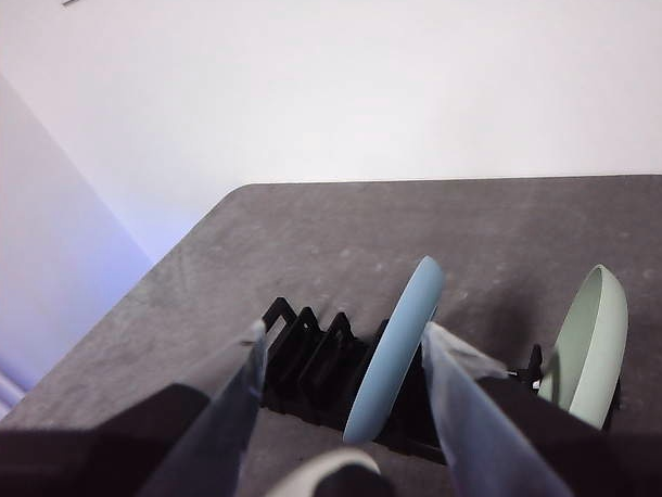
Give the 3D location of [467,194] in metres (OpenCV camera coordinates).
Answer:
(0.223, -0.088, 0.795)

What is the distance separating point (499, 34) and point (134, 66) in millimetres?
768

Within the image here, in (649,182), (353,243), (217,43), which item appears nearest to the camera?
(649,182)

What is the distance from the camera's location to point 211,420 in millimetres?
89

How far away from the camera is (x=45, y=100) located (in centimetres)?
130.7

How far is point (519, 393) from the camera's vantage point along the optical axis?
9.3cm

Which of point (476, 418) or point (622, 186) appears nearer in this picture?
point (476, 418)

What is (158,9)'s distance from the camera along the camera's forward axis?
913 mm

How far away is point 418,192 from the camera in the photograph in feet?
2.801

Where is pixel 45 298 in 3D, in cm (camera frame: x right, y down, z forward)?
(-81.7, 14.4, 143.5)

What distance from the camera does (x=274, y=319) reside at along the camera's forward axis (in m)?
0.637

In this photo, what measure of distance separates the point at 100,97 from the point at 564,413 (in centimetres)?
130.6

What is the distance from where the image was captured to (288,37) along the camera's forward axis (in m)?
0.817

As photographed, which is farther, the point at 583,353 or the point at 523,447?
the point at 583,353

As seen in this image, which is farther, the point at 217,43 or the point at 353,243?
the point at 217,43

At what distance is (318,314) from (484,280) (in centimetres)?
24.0

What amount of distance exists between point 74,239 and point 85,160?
23.6 cm

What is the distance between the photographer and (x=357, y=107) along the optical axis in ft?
2.783

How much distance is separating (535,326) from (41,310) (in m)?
1.375

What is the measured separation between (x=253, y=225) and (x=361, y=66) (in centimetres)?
37.8

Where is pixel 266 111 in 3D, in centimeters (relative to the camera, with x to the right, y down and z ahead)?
(-12.6, -26.9, 96.1)

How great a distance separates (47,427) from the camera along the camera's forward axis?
0.754 m

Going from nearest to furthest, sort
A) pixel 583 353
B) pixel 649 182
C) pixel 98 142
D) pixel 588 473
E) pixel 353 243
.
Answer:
pixel 588 473 → pixel 583 353 → pixel 649 182 → pixel 353 243 → pixel 98 142
